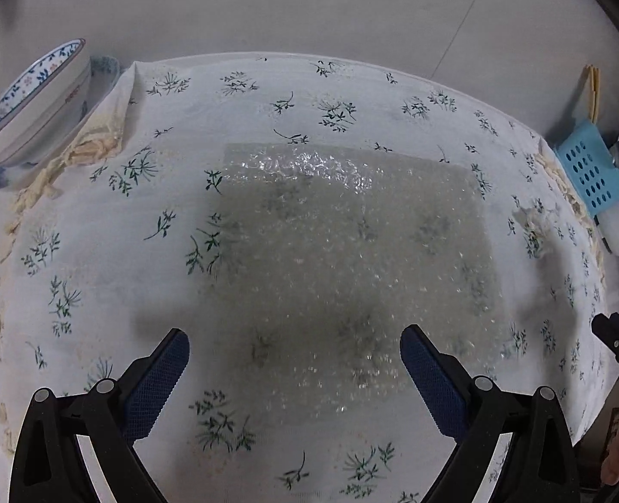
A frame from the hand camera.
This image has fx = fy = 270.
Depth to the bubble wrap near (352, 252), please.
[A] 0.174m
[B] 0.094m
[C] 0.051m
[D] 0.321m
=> [A] 0.174m
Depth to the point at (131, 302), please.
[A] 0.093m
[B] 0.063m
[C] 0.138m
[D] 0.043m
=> [C] 0.138m
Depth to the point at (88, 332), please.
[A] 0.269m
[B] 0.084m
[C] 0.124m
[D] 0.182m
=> [C] 0.124m
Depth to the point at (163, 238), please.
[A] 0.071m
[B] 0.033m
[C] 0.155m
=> [C] 0.155m
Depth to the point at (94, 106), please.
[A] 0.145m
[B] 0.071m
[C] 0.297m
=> [A] 0.145m
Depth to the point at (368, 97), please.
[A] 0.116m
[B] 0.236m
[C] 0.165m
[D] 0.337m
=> [B] 0.236m
